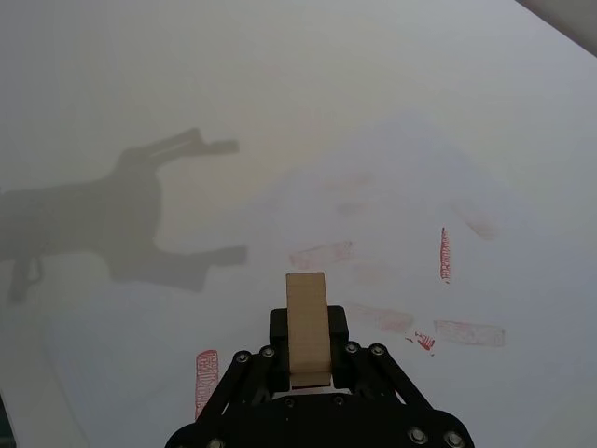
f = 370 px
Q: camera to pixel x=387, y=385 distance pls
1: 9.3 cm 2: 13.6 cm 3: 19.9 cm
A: 2
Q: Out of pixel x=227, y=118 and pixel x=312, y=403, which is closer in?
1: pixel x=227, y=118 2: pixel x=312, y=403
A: 2
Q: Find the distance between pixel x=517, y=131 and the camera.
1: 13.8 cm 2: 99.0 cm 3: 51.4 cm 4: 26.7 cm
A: 4
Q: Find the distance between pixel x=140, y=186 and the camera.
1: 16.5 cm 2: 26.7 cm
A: 2
